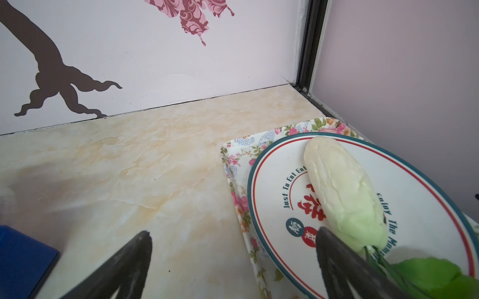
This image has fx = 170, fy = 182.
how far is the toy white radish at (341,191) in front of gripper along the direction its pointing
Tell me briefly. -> Roughly 6.8 centimeters.
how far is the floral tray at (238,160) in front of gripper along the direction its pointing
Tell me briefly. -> Roughly 16.8 centimeters.
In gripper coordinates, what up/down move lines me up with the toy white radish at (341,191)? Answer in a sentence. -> It's 2.6 centimeters down.
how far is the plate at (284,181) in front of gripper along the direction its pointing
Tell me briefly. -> Roughly 11.6 centimeters.
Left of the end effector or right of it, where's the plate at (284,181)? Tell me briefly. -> Right, judging by the image.
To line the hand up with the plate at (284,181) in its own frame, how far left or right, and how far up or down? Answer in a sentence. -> Move 6.6 centimeters right and 5.1 centimeters down.
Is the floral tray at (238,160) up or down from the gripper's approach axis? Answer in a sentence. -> It's down in the gripper's frame.
